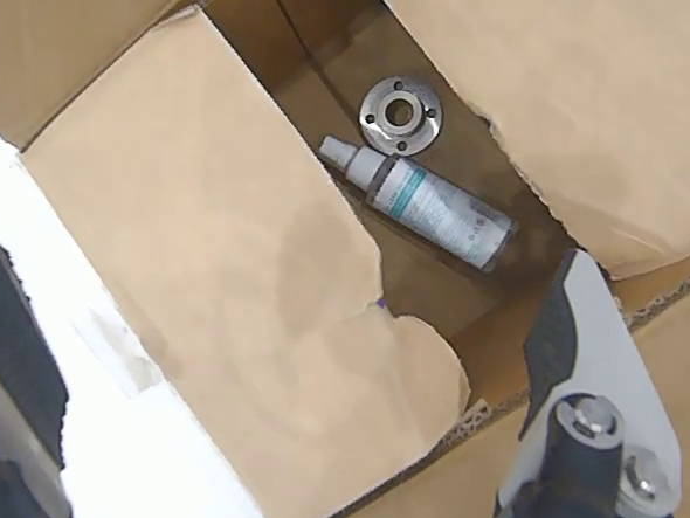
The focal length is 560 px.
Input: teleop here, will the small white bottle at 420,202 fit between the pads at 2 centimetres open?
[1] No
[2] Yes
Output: 1
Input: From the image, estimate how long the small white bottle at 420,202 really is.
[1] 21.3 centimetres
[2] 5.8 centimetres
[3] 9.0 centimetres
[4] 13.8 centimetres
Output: 4
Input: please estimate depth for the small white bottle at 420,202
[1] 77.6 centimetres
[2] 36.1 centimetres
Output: 2
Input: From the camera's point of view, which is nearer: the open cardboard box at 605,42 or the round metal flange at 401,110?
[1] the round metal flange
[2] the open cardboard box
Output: 2
